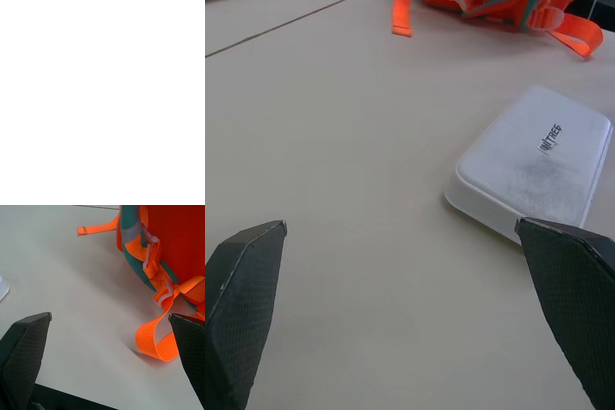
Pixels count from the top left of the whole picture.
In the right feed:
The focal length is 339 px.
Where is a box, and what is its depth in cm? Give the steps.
Pixel: (535, 160)
Endpoints: (478, 138), (594, 195)
Apparent size = sqrt((594 - 478)**2 + (195 - 138)**2) = 129 px
Actual size ~ 8.4 cm
Depth = focal length * actual size / apparent size = 339 * 8.4 / 129 = 22.1 cm
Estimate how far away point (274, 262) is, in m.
0.090
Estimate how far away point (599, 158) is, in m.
0.251
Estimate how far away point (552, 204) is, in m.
0.202
